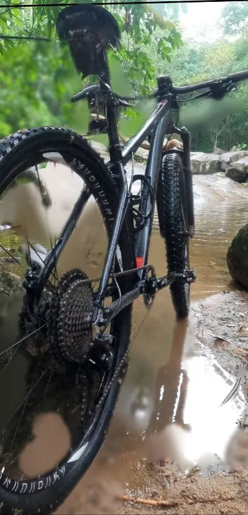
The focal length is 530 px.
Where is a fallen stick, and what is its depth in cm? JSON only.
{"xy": [147, 501], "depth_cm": 120.4}
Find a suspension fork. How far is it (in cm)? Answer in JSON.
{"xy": [186, 174], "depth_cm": 190.0}
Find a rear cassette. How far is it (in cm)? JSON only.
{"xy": [71, 318], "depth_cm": 114.2}
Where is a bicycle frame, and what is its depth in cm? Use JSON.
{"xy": [146, 204], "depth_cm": 155.3}
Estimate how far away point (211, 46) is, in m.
2.01
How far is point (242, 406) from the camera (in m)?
1.54
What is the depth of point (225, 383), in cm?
165.9
